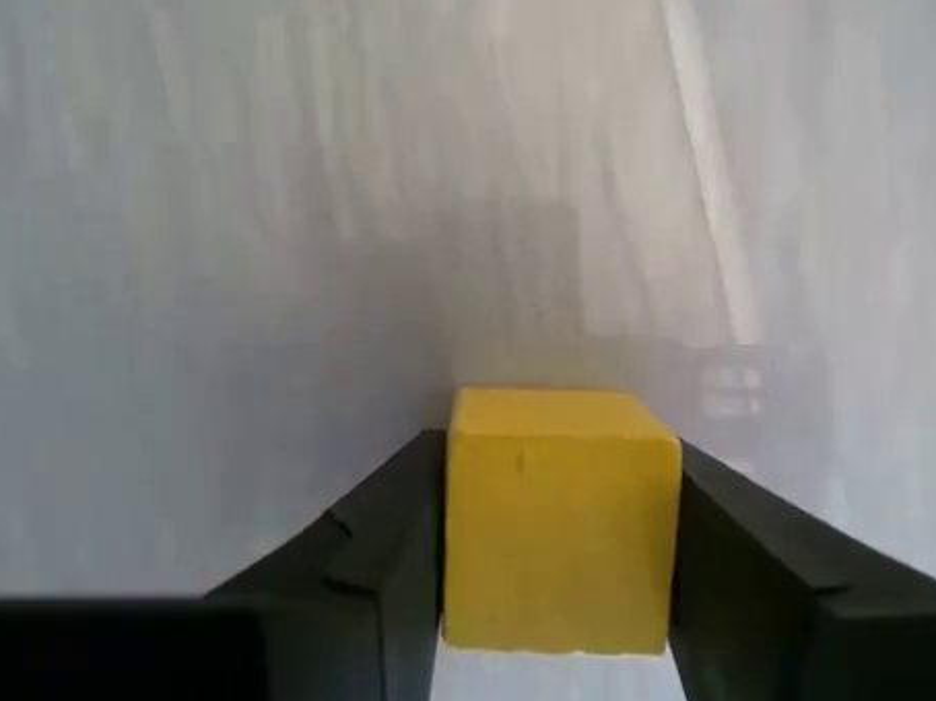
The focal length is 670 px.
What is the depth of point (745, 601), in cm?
7.3
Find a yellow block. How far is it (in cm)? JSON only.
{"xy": [563, 458], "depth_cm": 8.5}
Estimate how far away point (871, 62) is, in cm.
10.9
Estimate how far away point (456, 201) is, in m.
0.113
